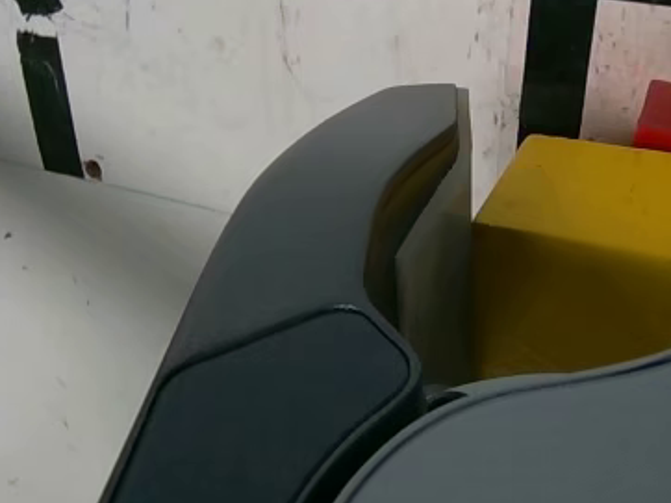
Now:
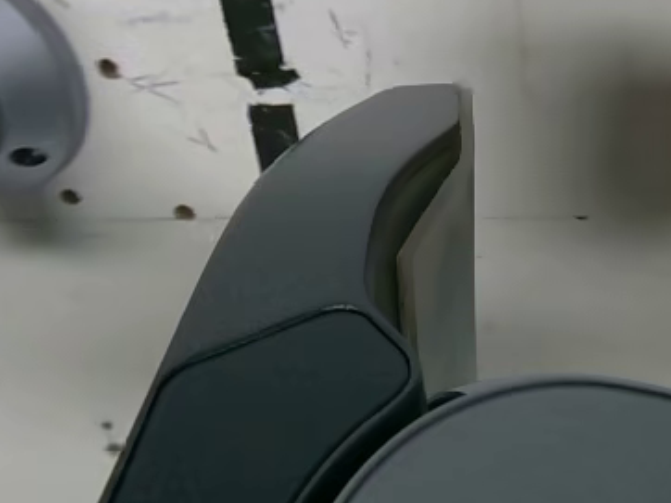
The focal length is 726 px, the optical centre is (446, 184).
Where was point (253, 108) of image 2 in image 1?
[21, 35]
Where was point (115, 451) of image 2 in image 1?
out of view
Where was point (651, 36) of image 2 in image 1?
[427, 19]
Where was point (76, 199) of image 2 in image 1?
out of view
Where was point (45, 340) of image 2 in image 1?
out of view
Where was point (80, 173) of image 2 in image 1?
out of view
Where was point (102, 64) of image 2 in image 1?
out of view
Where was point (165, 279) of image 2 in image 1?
out of view
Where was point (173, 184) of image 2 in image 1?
out of view
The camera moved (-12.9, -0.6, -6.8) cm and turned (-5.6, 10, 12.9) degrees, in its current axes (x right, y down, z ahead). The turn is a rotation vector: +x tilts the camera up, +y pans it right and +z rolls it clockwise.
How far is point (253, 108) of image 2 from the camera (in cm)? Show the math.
Same point in image 1: (21, 35)
Lens distortion: small
Corrected for the turn = (21, 35) rotated by (5.6, -10, -12.9) degrees = (-218, 65)
Shift in x = -218 - 253 = -471 px
Pixels from centre = -218 - 446 = -664 px
Depth = (focal length * move right - pixels from centre * move ahead) / shift = (726 * (-12.9) - (-664) * (-6.8)) / (-471) = (-9365.4 - 4515.2) / (-471) = -13880.6 / (-471) = 29.5 cm
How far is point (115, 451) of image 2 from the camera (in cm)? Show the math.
Same point in image 1: out of view, so can't triangulate
Depth by eye ~ 41.1 cm
